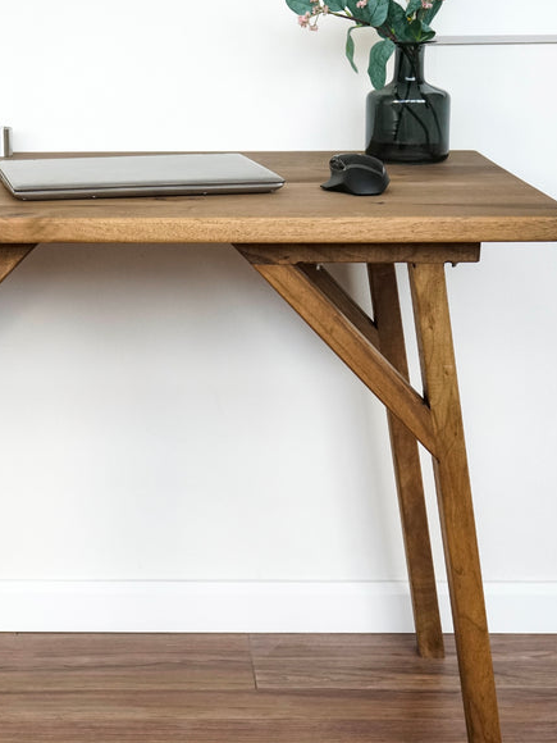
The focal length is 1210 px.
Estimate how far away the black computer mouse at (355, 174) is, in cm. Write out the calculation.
Endpoints: (329, 169), (389, 180)
Real size ≈ 7.8 cm
Apparent size = √((389 − 329)² + (180 − 169)²) = 61 px
Depth = focal length × real size / apparent size = 1210 × 7.8 / 61 = 154.7 cm
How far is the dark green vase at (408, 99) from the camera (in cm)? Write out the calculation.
Endpoints: (407, 44), (407, 163)
Real size ≈ 17.2 cm
Apparent size = 163 − 44 = 119 px
Depth = focal length × real size / apparent size = 1210 × 17.2 / 119 = 174.9 cm
